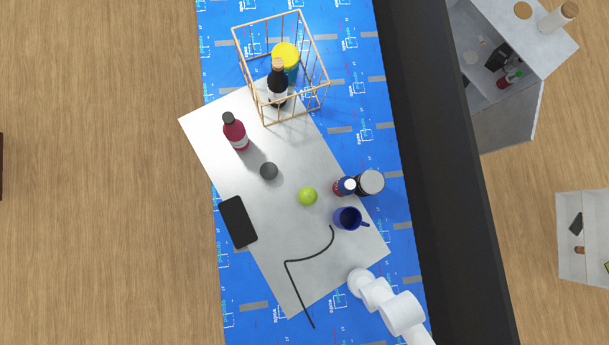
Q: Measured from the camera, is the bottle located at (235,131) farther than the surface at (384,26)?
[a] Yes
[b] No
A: [b]
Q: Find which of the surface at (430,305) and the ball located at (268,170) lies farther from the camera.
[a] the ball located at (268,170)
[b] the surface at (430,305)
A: [b]
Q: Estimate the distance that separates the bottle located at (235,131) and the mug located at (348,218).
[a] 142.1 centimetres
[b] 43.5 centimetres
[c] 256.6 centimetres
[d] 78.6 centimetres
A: [b]
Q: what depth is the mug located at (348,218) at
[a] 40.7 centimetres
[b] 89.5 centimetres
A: [b]
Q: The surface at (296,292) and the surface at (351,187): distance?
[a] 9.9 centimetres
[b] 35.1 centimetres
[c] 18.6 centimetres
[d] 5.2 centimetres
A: [b]
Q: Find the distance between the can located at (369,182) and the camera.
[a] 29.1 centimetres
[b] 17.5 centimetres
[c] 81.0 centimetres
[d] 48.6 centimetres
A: [c]
